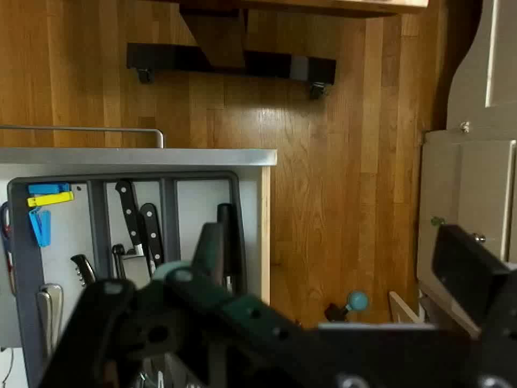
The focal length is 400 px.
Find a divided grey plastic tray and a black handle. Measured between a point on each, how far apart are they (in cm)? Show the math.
Divided grey plastic tray: at (27, 262), depth ≈ 60.0 cm
Black handle: at (154, 238), depth ≈ 60.0 cm
Offset across the image ≈ 19.6 cm
Depth offset = 60.0 - 60.0 = 0.0 cm
Straight-line distance = sqrt(offset across the image^2 + depth offset^2) = sqrt(19.6^2 + 0.0^2) = 19.6 cm
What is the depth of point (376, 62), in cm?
128.1
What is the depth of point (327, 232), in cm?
135.9
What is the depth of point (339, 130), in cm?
131.4
